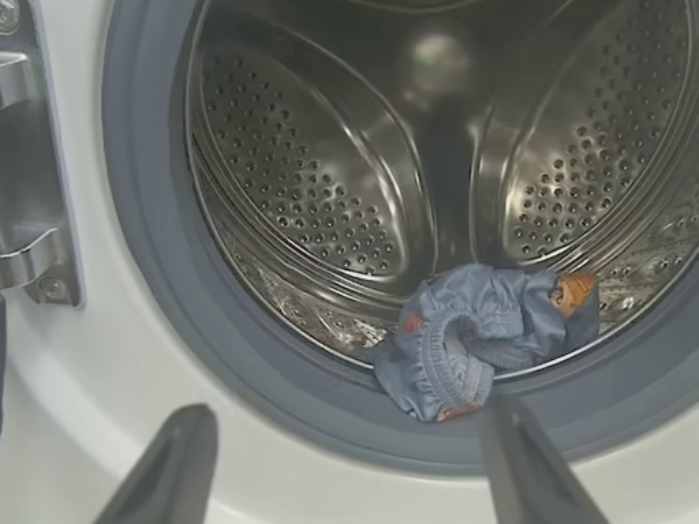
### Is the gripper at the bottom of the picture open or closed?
Open

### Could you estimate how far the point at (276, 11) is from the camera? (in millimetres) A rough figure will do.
About 617 mm

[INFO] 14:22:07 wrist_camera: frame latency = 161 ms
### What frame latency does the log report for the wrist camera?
161 ms

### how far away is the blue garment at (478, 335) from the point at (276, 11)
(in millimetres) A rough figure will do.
About 363 mm

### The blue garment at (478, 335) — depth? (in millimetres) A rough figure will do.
About 413 mm

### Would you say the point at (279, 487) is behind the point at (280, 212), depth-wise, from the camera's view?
No

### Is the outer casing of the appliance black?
No, it is white.

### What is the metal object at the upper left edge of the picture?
A door hinge

